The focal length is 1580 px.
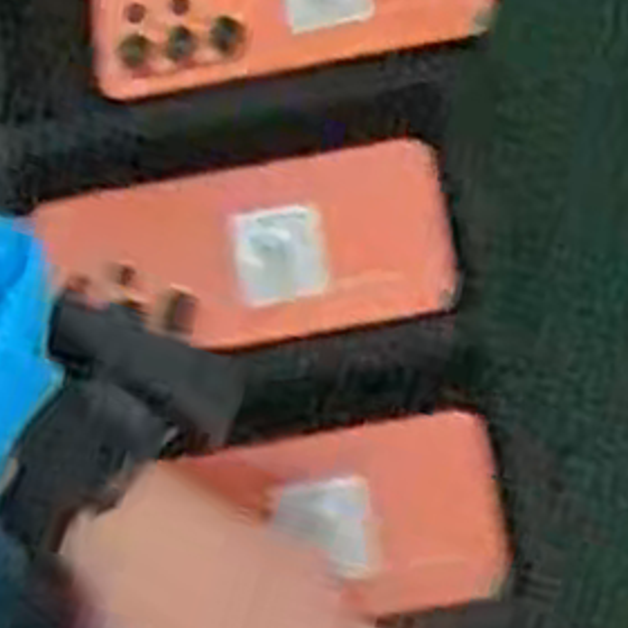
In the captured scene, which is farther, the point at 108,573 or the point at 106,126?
the point at 106,126

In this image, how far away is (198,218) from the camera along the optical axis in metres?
0.68

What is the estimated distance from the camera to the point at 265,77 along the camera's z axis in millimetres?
698

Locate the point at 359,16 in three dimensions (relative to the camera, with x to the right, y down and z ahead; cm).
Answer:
(2.0, -12.7, 68.5)

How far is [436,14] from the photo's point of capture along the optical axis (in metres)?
0.68

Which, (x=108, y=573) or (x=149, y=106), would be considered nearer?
(x=108, y=573)

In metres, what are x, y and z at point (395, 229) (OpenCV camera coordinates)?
(0.035, -0.035, 0.669)

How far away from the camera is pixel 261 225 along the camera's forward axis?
67.5cm

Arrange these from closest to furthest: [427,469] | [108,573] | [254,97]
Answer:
[108,573]
[427,469]
[254,97]

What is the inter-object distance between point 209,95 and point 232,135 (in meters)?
0.02

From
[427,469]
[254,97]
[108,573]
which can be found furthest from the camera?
[254,97]

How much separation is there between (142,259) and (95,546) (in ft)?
0.64

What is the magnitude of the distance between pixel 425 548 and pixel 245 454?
3.22 inches

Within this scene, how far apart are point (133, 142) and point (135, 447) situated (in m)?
0.23

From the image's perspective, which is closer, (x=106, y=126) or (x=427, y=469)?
(x=427, y=469)

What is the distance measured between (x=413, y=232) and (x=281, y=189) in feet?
0.20

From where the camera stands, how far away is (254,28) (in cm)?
69.8

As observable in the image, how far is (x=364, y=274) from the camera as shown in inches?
26.11

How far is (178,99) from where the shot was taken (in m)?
0.70

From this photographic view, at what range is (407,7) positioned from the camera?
0.68m

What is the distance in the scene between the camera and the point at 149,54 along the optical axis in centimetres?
70.4

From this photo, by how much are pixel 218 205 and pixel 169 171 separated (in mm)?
30

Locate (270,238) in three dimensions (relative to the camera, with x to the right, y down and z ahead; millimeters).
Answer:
(-18, -31, 673)
